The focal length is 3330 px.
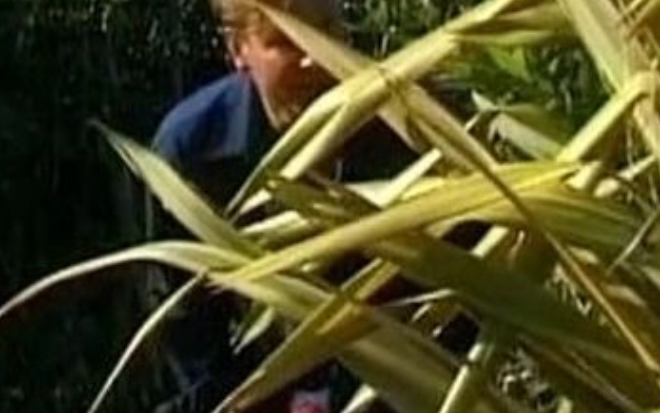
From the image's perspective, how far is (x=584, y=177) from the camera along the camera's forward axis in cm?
345

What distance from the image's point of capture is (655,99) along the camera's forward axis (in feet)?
11.2

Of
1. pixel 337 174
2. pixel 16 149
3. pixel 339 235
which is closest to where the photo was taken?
pixel 339 235

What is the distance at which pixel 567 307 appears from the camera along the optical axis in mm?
3443

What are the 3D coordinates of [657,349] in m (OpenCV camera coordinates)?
(0.33, 0.14, 3.32)

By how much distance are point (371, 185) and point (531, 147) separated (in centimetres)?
19

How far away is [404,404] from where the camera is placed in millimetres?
3616

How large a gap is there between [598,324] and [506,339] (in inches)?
3.8

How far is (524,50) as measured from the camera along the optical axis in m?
4.24

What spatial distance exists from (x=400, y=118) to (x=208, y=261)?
26 centimetres

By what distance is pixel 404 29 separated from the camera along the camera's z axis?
7.92 meters

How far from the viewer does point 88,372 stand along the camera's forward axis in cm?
1334

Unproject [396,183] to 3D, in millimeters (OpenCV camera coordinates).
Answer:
(73, -25, 3675)

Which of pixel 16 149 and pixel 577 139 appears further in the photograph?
pixel 16 149

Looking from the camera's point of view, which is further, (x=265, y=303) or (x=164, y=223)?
(x=164, y=223)

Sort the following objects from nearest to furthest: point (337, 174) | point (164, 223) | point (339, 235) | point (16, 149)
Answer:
point (339, 235)
point (337, 174)
point (164, 223)
point (16, 149)

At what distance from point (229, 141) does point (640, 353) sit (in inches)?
66.9

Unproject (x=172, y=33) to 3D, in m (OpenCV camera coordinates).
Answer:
(-0.63, -0.70, 13.40)

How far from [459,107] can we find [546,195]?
1346mm

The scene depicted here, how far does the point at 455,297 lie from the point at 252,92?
5.08ft

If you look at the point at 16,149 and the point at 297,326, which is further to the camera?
the point at 16,149

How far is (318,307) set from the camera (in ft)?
11.4

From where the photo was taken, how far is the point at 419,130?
356 centimetres
